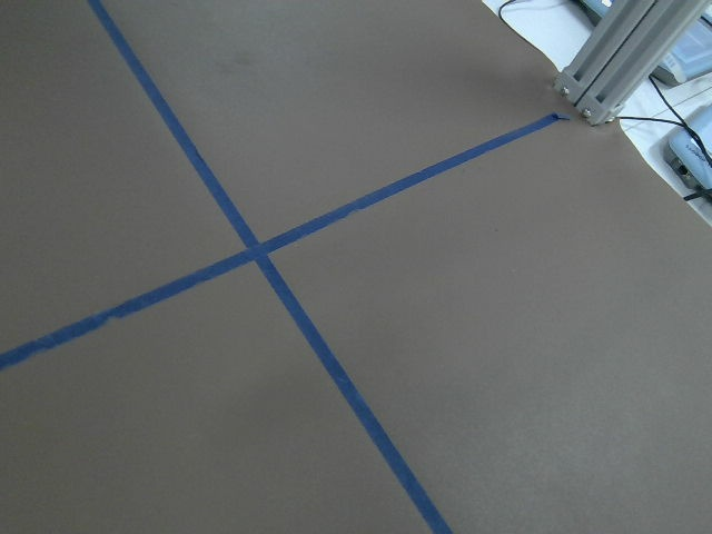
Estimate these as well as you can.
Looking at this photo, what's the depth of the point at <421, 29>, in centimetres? Looks like 54.5cm.
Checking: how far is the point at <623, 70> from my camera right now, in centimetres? Approximately 47.6cm.
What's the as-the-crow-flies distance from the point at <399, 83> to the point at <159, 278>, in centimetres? Straight line: 29.4cm.
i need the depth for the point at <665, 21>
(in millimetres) It's 432mm away.
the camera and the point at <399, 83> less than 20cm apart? No.
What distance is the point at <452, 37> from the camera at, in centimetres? It's about 55.1cm away.
